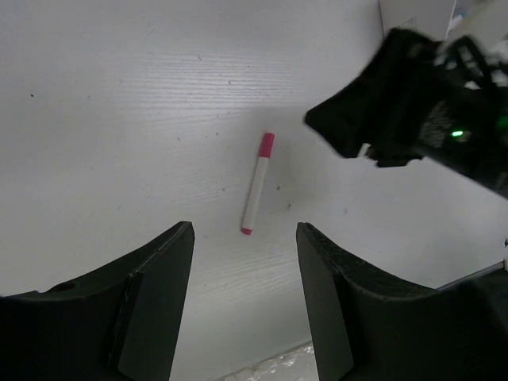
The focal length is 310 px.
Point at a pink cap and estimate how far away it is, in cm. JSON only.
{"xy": [267, 143], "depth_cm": 37.2}
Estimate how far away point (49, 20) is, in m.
0.283
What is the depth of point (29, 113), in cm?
27.8
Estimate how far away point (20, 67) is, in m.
0.274
